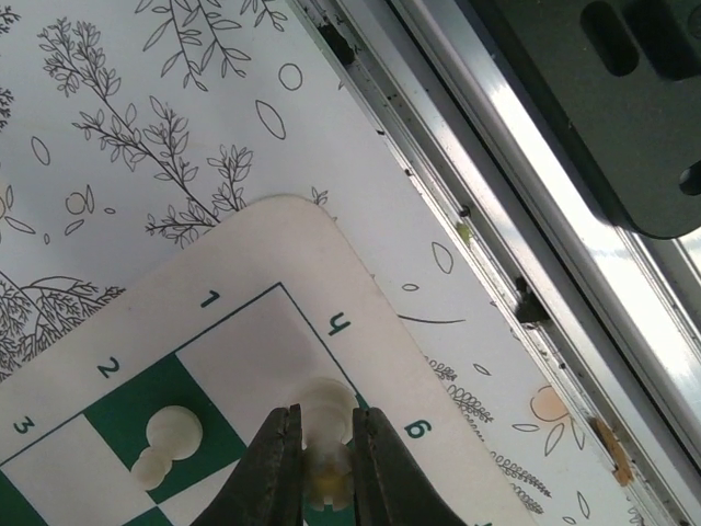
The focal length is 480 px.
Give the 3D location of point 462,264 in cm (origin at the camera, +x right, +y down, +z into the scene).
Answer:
(2.9, 0.0, 12.4)

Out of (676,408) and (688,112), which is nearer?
(688,112)

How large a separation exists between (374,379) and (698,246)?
8.6cm

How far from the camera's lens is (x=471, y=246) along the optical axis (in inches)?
5.13

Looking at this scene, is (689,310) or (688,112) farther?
(689,310)

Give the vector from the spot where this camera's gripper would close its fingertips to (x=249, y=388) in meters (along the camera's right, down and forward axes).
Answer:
(-0.024, 0.001, 0.037)

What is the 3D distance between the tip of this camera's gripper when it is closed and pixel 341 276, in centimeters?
4.3

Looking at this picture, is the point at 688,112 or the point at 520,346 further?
the point at 520,346

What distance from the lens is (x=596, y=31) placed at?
0.337 ft

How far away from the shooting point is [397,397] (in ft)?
0.430

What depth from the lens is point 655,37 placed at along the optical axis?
10.2 cm

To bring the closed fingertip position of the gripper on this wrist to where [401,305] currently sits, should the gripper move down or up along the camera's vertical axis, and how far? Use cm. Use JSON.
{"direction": "up", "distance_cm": 2.3}

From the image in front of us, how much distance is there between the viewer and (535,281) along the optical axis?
0.133 metres

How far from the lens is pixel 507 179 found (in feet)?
0.419

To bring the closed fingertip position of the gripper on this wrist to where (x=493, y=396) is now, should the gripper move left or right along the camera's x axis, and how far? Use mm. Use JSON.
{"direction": "right", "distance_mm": 44}

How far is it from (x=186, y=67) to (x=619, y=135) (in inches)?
4.01

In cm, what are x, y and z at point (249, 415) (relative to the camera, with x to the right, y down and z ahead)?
(-2.9, 4.4, 13.4)

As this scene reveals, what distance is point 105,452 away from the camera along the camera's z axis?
0.138 m

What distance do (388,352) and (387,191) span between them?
0.043 m

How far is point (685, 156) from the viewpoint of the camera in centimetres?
10.6

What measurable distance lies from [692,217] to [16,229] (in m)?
0.170

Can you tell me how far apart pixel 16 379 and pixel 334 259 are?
0.104 meters

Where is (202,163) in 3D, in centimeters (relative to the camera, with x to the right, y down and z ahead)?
(-3.9, -2.6, 12.1)

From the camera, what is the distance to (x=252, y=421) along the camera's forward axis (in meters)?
0.134

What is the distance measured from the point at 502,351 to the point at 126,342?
0.342 feet
